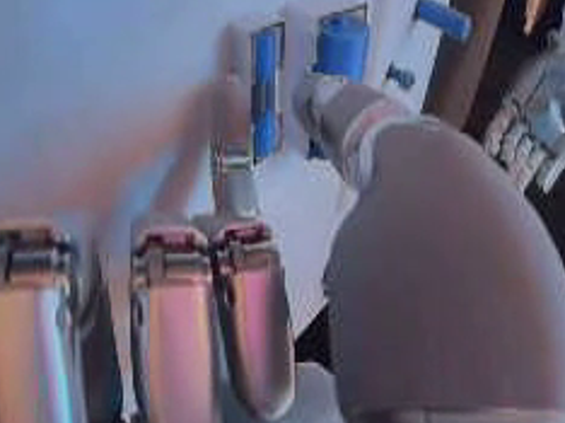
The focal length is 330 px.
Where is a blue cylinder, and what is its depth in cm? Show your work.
Position in the image: (341, 42)
Edge pixels: (316, 44), (365, 48)
Size in pixels = sqrt((365 - 316)^2 + (48 - 44)^2) = 49 px
Real size: about 2.3 cm
Distance = focal length * real size / size in pixels = 330 * 2.3 / 49 = 15.5 cm
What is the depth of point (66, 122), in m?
0.095
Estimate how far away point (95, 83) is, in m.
0.098
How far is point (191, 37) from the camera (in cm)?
12.0
